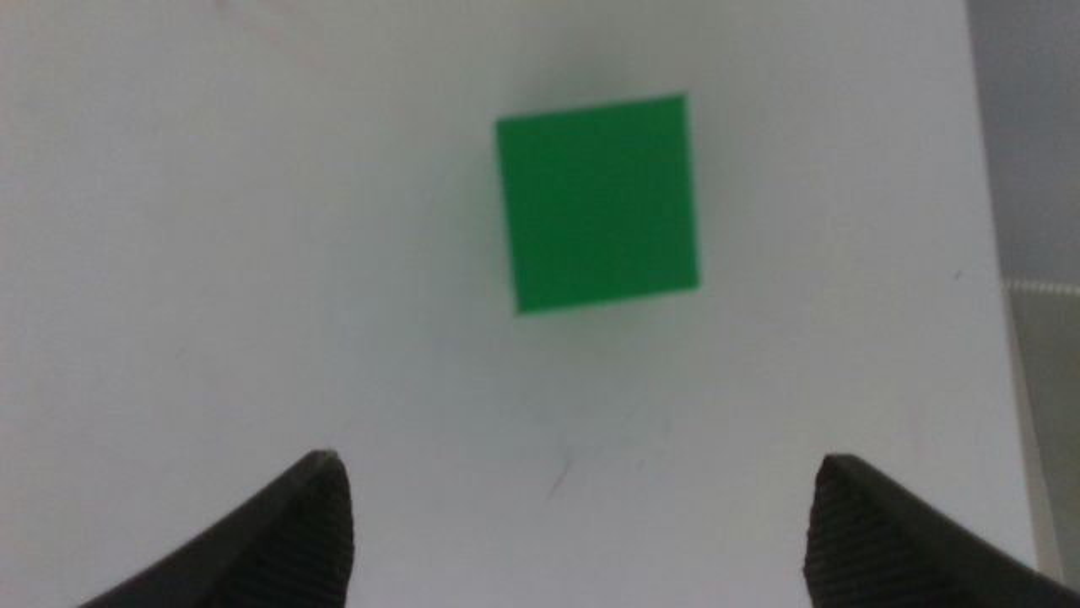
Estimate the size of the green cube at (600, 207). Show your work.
Actual size ≈ 5.2 cm
Endpoints: (589, 107), (612, 301)
Size in pixels = √((612 − 589)² + (301 − 107)²) = 195 px
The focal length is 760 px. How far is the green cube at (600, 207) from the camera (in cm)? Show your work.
Distance = focal length × actual size / size in pixels = 760 × 5.2 / 195 = 20.3 cm
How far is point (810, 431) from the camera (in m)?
0.262
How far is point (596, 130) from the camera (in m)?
0.194
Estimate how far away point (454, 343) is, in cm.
24.9
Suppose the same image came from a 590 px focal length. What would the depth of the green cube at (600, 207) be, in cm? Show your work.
Distance = focal length × actual size / size in pixels = 590 × 5.2 / 195 = 15.7 cm
